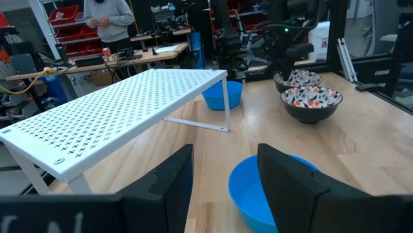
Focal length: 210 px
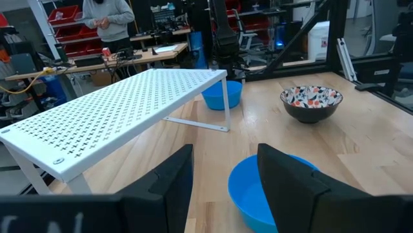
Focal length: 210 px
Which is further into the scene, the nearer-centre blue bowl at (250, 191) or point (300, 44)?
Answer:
point (300, 44)
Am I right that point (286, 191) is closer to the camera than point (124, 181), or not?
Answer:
Yes
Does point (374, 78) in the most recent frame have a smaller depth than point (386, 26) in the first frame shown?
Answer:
Yes
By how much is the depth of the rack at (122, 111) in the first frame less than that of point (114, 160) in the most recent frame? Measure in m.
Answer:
0.13
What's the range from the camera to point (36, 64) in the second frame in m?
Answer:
2.09
